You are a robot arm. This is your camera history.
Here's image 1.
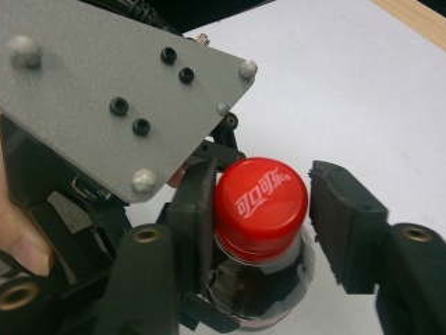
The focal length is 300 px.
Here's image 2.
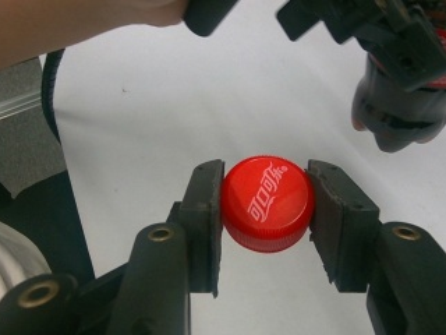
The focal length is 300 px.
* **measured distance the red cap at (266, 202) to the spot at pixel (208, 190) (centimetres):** 1.7
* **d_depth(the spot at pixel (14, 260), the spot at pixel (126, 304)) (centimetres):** 24.7
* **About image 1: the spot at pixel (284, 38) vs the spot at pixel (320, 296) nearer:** spot at pixel (320, 296)
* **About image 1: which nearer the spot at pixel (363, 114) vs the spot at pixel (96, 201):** spot at pixel (96, 201)
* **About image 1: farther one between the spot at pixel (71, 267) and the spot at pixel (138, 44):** spot at pixel (71, 267)
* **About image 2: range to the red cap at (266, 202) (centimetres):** 8.4
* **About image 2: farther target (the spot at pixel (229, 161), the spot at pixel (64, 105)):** spot at pixel (64, 105)
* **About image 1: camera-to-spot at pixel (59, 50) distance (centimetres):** 6.4
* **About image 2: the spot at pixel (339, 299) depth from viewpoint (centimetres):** 22.2
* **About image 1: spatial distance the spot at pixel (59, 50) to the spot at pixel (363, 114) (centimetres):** 37.0
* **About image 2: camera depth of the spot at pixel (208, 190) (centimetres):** 8.1
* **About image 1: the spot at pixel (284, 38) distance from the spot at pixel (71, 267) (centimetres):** 44.4
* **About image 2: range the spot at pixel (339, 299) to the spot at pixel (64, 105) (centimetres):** 35.1
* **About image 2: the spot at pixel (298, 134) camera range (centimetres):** 30.2
